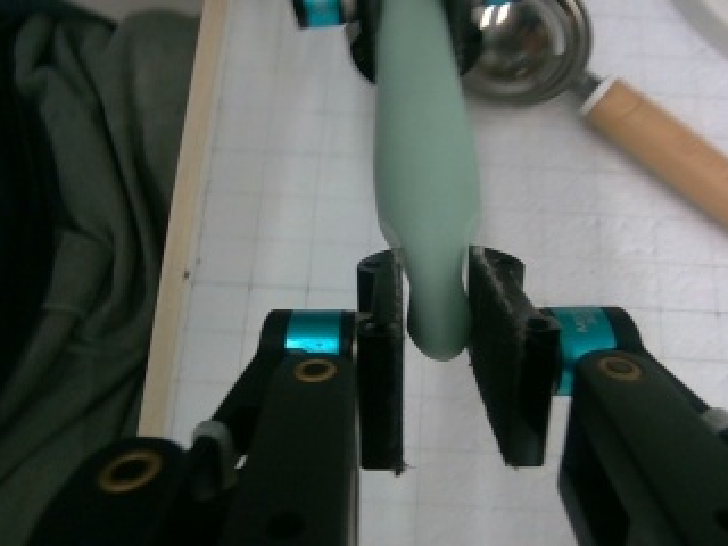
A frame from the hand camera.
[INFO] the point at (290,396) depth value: 61 millimeters
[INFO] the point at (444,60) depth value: 110 millimeters
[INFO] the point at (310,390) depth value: 63 millimeters
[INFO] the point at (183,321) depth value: 202 millimeters
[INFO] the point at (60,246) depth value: 291 millimeters
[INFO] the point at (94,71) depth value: 315 millimeters
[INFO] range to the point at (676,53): 221 millimeters
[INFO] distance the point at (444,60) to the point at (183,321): 146 millimeters
